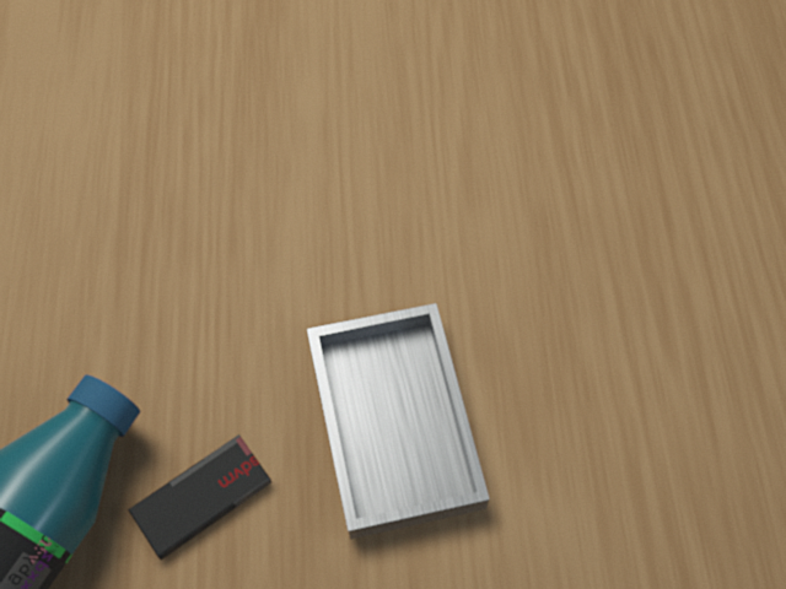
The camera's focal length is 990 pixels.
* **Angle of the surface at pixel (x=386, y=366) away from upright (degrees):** 90 degrees
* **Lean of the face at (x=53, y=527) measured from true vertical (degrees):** 37 degrees
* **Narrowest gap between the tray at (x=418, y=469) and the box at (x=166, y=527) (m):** 0.03 m
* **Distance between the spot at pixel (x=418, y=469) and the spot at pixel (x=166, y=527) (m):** 0.12 m
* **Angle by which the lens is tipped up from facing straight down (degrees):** 27 degrees
